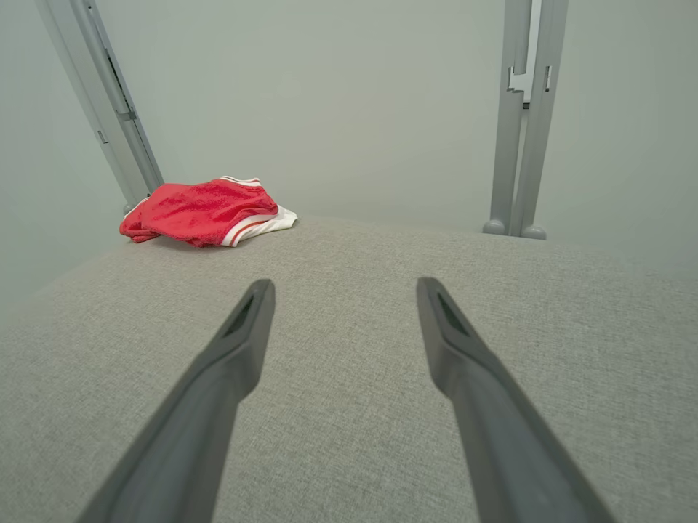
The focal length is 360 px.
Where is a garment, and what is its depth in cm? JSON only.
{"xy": [206, 211], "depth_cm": 49.5}
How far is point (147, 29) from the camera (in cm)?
86.0
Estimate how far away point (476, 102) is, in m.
0.600
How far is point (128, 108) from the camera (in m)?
1.008
